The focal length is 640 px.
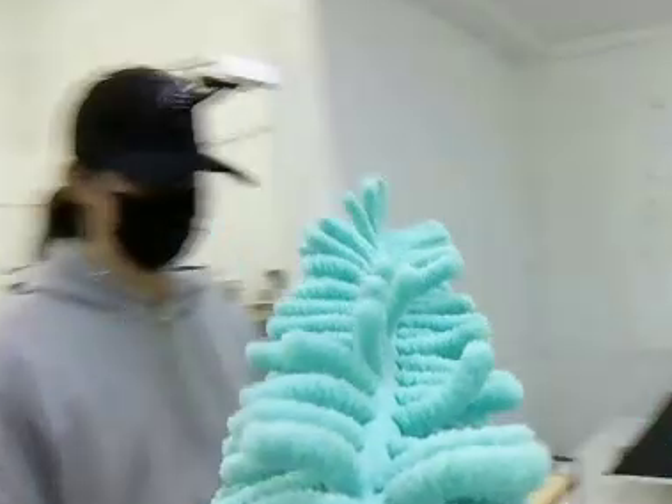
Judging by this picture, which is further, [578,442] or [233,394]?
[578,442]

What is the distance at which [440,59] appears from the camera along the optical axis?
9.646ft

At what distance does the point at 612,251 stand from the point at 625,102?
84.4cm

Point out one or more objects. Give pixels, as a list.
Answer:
- fluffy teal duster (369, 465)

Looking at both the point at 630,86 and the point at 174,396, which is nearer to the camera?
the point at 174,396

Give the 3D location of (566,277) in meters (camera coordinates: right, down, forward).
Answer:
(1.321, 0.130, 3.527)

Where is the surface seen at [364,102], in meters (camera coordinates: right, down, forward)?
(0.107, -0.568, 2.389)

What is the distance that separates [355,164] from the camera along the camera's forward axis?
2.28 m

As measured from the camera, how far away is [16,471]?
0.60 meters

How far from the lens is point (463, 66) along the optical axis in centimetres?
312.6

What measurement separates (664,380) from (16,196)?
532.4cm

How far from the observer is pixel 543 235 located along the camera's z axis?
3.61 meters

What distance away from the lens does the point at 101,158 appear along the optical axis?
2.165 ft

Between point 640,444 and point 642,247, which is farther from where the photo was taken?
point 642,247

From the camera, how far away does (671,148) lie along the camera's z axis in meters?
3.16

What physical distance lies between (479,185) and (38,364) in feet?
8.80

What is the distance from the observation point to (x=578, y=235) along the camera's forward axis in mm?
3486

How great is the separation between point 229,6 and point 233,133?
1.26 meters
